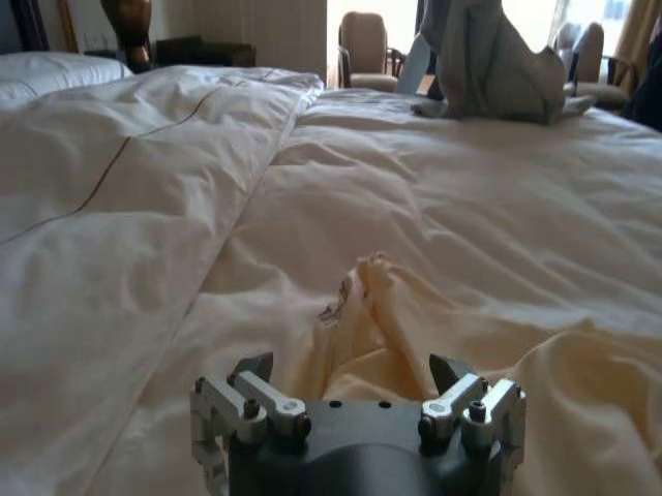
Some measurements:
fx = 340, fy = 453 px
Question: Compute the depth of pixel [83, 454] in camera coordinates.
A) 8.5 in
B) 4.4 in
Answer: A

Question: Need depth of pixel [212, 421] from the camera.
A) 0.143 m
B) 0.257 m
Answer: A

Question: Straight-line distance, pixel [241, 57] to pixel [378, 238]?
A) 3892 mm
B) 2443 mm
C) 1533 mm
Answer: B

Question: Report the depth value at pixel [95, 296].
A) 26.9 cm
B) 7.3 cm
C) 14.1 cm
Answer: A

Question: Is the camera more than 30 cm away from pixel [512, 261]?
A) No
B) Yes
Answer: B

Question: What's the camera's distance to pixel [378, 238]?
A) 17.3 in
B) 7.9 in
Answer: A

